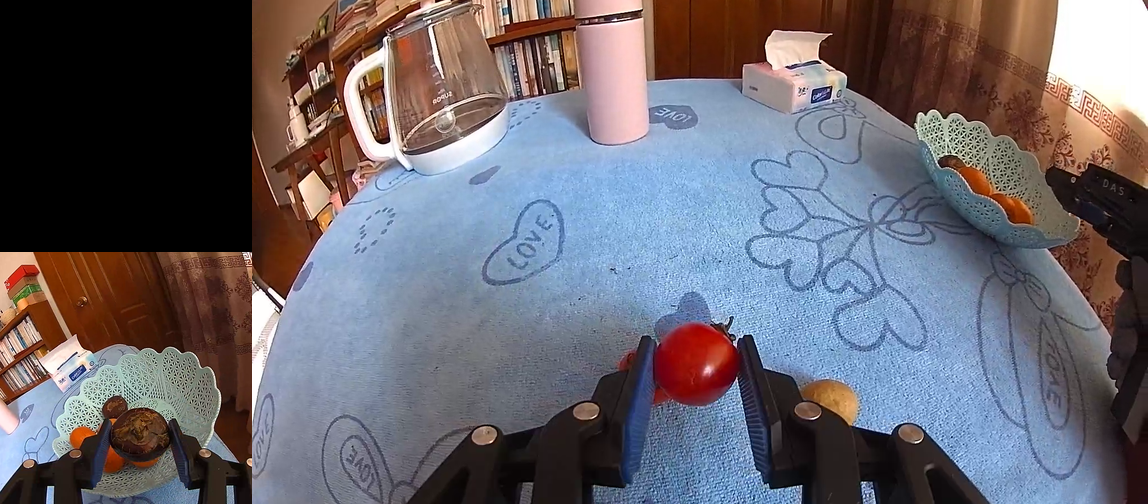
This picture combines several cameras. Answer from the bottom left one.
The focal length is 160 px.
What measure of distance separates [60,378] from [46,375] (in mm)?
950

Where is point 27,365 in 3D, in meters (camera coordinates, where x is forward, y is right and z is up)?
(1.159, -0.822, 0.111)

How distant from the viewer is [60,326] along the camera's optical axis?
3.726 feet

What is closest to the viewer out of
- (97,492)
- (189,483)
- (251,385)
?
(189,483)

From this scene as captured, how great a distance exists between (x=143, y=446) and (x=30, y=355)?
1.287 meters

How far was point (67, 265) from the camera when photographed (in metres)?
0.886

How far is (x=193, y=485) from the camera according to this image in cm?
6.0

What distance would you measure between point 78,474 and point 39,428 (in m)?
0.306

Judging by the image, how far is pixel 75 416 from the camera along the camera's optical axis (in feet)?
0.784

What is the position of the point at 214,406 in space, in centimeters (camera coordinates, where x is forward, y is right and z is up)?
(13.6, 8.4, -2.7)

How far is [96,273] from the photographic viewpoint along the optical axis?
3.031 ft

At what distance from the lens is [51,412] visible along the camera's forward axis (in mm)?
344

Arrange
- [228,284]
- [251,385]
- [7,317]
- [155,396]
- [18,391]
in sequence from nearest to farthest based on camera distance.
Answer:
[155,396] < [228,284] < [251,385] < [7,317] < [18,391]

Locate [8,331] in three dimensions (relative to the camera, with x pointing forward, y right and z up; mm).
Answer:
(986, -930, 368)

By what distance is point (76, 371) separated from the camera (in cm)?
40.4

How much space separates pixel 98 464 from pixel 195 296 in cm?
72.0

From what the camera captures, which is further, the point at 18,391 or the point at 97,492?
the point at 18,391

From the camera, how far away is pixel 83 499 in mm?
154

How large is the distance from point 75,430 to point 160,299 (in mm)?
1050

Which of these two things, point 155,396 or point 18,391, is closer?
point 155,396

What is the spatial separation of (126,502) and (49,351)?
3.723ft

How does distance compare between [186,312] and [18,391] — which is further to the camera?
[18,391]

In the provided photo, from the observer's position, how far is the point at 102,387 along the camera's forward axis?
27.4 centimetres
